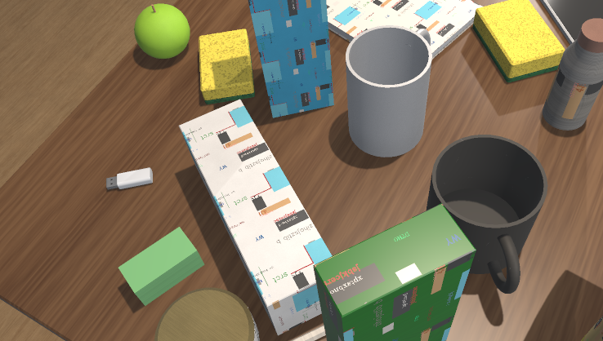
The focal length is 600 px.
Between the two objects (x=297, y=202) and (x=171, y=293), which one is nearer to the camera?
(x=297, y=202)

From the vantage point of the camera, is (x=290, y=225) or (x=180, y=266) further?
(x=180, y=266)

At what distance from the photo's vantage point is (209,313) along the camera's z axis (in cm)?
50.8

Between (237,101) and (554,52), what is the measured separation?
1.110 feet

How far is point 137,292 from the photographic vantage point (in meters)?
0.532

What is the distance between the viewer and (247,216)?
517mm

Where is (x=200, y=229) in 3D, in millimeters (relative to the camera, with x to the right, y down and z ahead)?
(-100, 59, 595)

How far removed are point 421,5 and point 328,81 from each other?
7.11 inches

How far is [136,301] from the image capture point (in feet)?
1.831

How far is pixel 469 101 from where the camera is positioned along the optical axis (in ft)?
2.142

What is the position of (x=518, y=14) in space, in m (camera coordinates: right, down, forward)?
(0.242, -0.174, 0.677)

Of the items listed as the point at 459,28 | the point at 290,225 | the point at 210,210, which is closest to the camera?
the point at 290,225

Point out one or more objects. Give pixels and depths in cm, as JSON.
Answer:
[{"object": "mug", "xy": [387, 107], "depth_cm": 55.6}, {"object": "bottle", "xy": [580, 75], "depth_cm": 55.7}, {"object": "can", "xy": [207, 334], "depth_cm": 49.7}, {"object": "plug", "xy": [130, 179], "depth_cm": 62.4}]

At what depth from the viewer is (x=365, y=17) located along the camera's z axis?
72.3 cm

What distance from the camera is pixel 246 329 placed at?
1.630ft

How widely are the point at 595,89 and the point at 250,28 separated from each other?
0.396 meters

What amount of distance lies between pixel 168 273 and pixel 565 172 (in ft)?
1.287

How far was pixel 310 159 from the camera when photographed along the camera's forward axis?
63.0 centimetres
